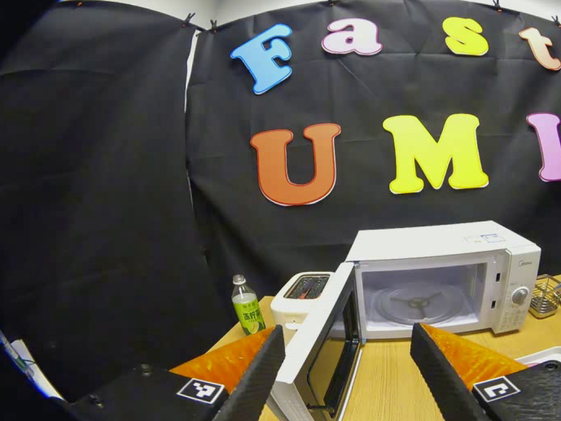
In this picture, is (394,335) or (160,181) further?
(160,181)

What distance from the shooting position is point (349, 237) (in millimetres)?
802

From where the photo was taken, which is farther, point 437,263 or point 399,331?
point 399,331

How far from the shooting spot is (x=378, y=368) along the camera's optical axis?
1.313ft

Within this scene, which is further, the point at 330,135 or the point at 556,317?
the point at 330,135

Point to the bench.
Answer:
[397,414]

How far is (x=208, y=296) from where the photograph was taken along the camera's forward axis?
2.965ft

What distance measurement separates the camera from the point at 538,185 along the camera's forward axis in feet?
1.79

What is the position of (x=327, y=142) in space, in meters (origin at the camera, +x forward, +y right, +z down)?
(0.808, 0.145, -0.253)

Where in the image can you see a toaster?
[300,296]

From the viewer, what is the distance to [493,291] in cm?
37.1

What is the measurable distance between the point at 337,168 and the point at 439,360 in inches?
30.31

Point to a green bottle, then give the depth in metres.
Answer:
(247,305), 0.552 metres

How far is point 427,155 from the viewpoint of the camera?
722 millimetres

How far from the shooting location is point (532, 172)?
21.83 inches

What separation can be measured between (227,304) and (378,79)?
1086mm

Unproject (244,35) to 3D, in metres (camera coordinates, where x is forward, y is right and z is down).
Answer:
(0.861, -0.218, -0.818)

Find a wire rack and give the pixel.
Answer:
(544, 296)

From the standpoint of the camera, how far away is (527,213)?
58.1 centimetres

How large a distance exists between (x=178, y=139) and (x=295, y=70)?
499mm

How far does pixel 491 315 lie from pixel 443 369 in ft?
1.68
